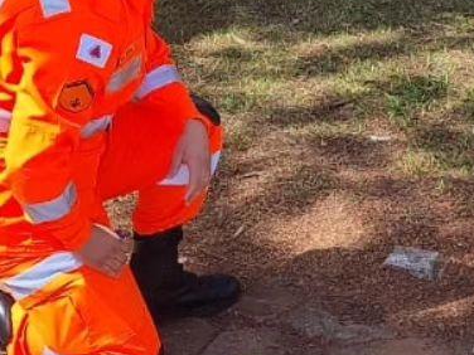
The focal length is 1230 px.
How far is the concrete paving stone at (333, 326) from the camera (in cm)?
328.7
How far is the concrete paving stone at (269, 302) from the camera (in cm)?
343.0
